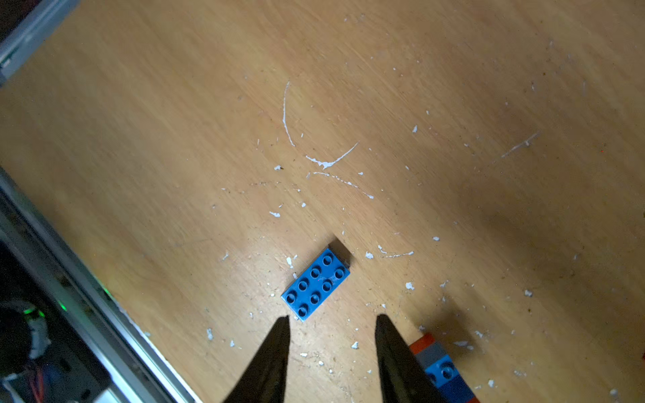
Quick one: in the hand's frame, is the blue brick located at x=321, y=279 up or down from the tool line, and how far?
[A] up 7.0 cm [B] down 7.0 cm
[B]
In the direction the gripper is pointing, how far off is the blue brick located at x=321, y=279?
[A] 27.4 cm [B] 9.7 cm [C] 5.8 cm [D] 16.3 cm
[B]
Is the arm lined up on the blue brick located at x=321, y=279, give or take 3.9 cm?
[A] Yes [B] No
[B]
